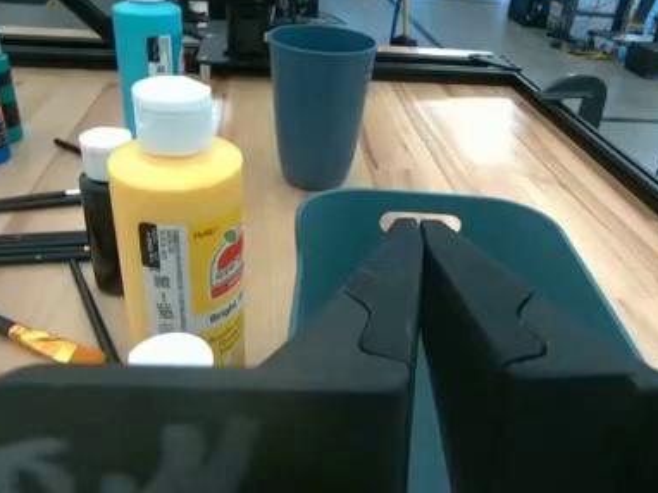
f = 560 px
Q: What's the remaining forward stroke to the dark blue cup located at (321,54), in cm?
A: ~31.4 centimeters.
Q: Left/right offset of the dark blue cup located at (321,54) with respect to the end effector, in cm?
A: Left 4.9 centimeters.
